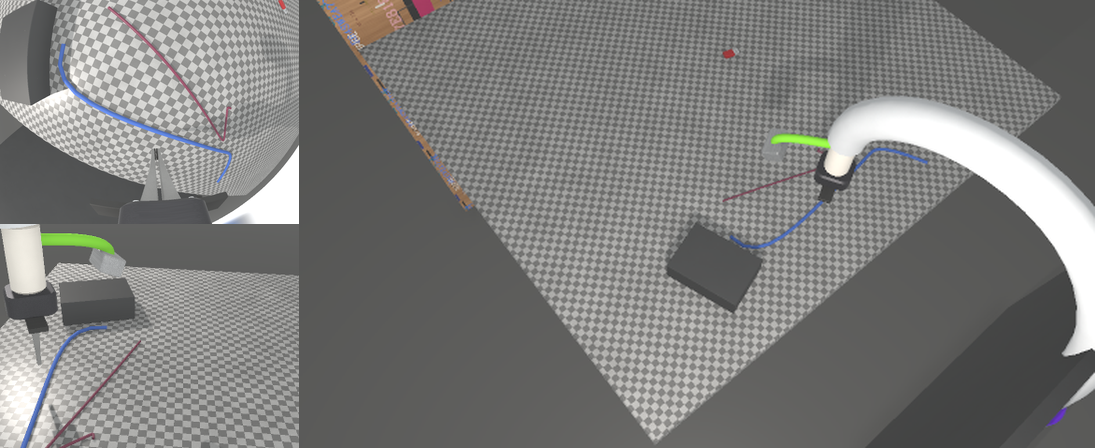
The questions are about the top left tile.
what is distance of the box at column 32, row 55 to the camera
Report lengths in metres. 0.091 metres.
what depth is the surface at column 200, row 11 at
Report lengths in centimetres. 11.3 centimetres.
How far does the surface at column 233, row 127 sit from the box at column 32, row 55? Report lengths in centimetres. 32.1 centimetres.
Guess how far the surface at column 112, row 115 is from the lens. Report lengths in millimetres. 160 millimetres.
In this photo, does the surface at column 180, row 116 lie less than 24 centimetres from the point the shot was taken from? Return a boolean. True
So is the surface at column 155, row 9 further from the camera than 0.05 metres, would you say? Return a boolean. True
